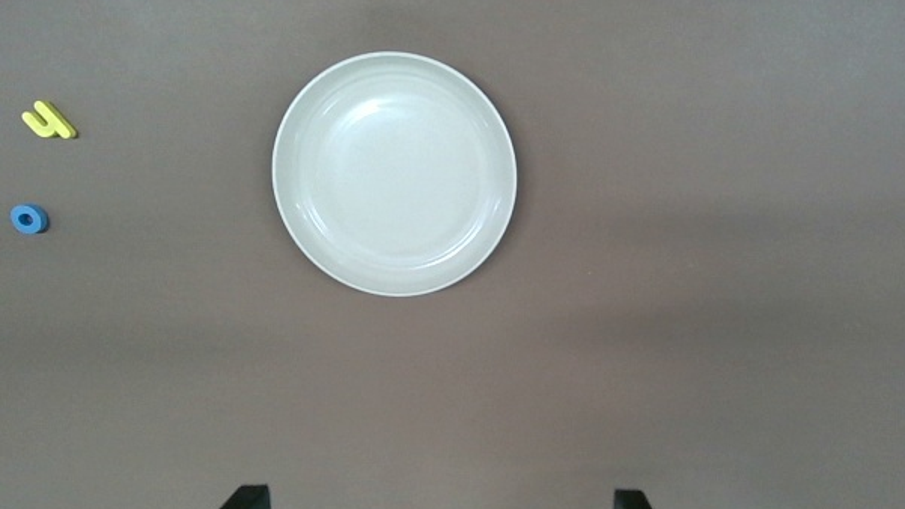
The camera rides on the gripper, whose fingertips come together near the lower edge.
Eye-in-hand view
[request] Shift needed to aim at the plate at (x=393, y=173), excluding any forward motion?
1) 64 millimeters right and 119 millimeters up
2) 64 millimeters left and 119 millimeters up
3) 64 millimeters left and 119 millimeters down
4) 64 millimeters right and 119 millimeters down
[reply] 2
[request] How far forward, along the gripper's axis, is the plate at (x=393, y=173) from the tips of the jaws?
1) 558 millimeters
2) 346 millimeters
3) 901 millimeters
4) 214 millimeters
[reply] 2
